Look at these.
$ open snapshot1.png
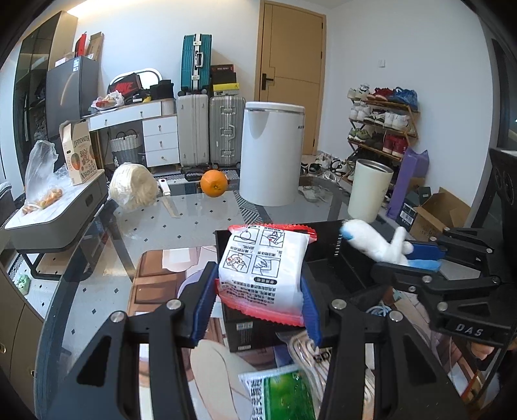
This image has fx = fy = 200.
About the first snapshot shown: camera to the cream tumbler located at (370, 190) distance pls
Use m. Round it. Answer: 0.35
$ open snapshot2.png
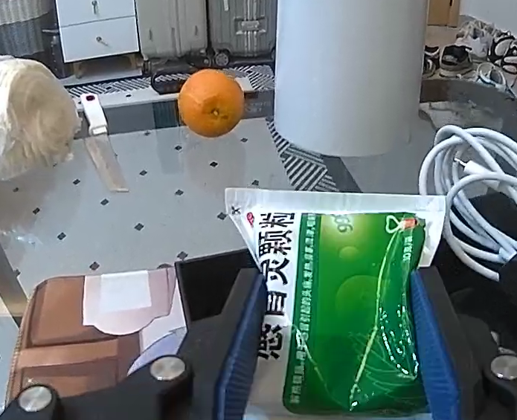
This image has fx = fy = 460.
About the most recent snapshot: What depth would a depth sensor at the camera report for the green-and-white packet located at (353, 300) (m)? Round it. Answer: 0.12
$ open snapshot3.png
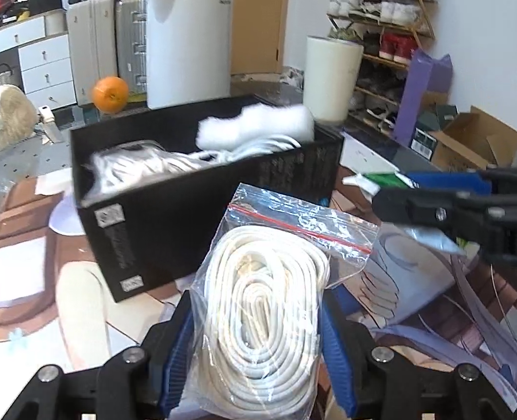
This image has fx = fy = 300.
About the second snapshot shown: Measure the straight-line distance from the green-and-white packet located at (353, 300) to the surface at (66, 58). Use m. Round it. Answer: 2.00
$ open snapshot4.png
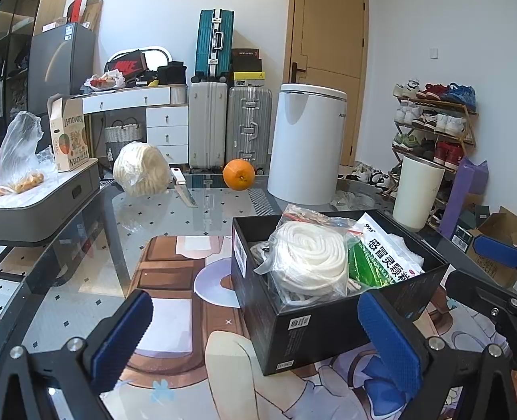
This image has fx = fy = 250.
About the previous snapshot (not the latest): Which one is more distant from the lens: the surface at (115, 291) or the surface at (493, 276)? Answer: surface at (493, 276)
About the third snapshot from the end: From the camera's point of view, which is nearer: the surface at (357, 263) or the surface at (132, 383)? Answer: surface at (132, 383)
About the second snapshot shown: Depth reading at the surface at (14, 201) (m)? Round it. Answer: 0.36
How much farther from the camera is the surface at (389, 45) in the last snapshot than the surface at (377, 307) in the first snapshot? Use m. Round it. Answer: 1.61
